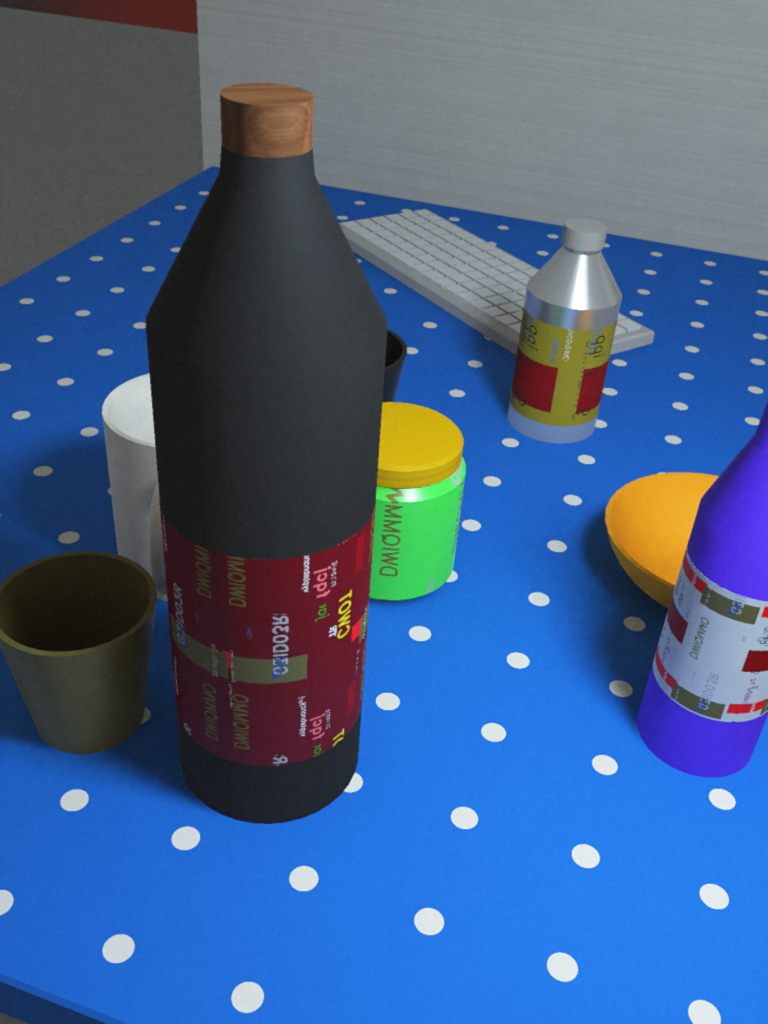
### Compare the depth of the bottle at (267,471) and the keyboard at (461,274); which is closer to the camera?
The bottle, it seems.

### What is the distance between the camera and the cup at (73,618)?
51.7 cm from the camera.

### Is the spot at pixel (457,257) more in the foreground than the spot at pixel (277,880)?
No

### How far from the camera would you say the spot at pixel (156,191) is?
Maybe 312.0 cm.

### I need to know: is the spot at pixel (274,430) nearer the camera than the spot at pixel (249,684) is?
Yes

### I want to know how far the spot at pixel (573,628) is from the camera.
Estimated at 59.6 cm.

### Let me know the depth of the spot at pixel (745,538).
Close to 43.3 cm.

